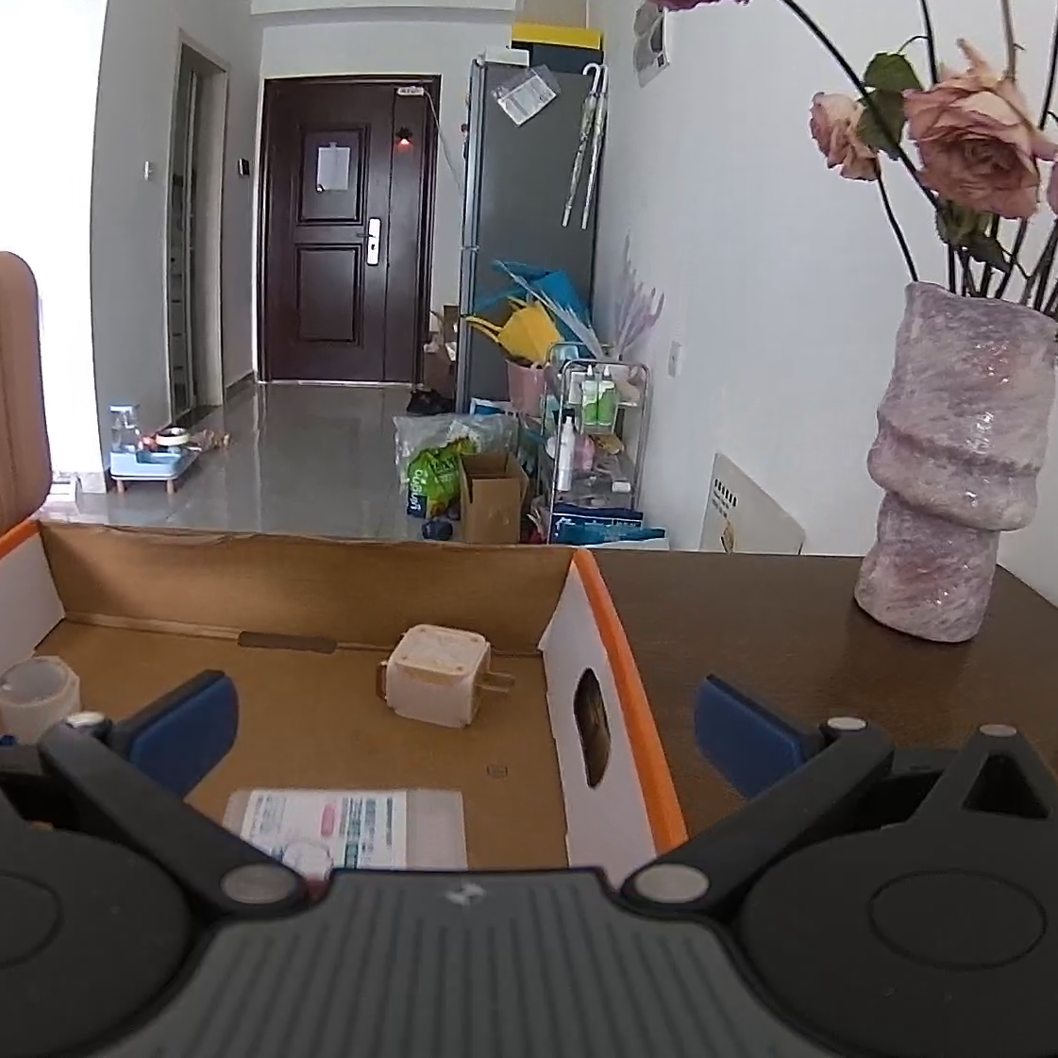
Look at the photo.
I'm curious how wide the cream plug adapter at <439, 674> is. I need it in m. Best guess: 0.049 m.
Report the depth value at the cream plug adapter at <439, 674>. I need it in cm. Depth: 32.5 cm.
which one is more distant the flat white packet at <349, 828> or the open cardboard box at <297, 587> I think the open cardboard box.
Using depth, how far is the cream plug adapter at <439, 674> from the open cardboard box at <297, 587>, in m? That's roughly 0.106 m.
